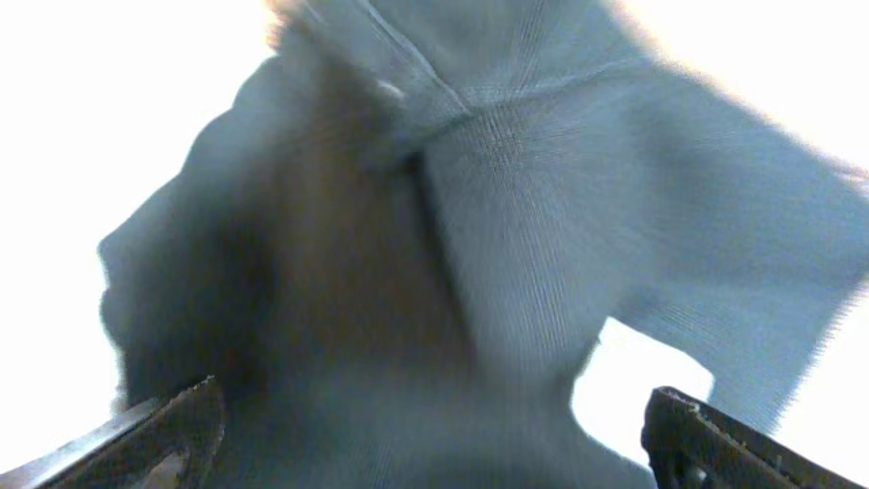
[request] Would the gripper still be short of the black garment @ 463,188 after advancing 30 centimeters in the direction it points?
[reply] no
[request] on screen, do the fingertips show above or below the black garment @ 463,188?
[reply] below
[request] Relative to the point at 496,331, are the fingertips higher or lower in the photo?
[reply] lower
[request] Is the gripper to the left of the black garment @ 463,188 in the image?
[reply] yes
